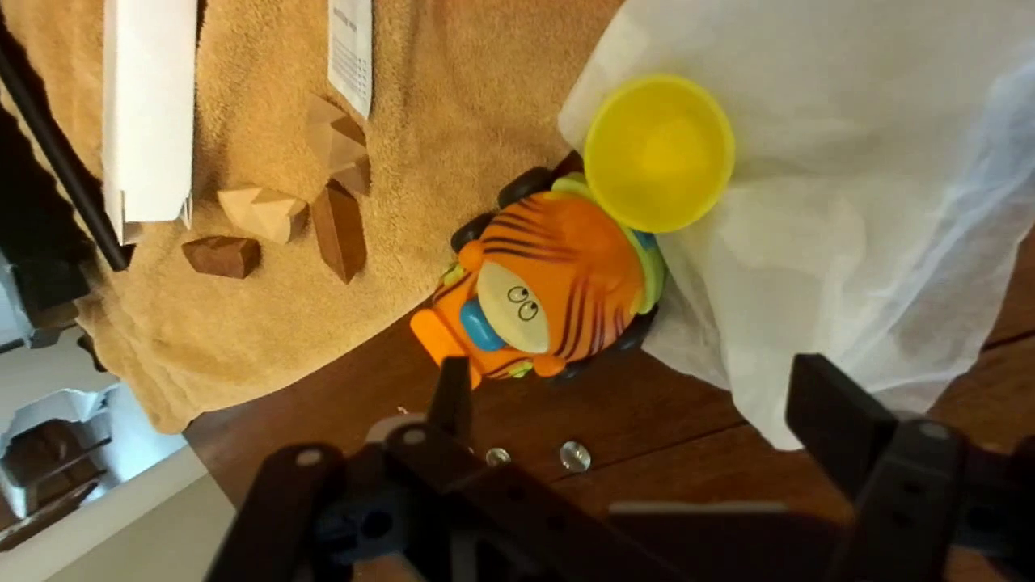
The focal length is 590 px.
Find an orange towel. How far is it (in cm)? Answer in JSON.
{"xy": [454, 96], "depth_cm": 30.5}
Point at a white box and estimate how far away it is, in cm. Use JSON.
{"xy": [149, 113], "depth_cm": 37.1}
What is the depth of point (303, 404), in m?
0.529
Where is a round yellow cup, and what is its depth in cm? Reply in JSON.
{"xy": [658, 154], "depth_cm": 23.6}
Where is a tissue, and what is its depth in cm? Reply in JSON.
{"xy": [840, 202], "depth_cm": 22.4}
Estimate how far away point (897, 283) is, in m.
0.210
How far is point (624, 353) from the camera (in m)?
0.319
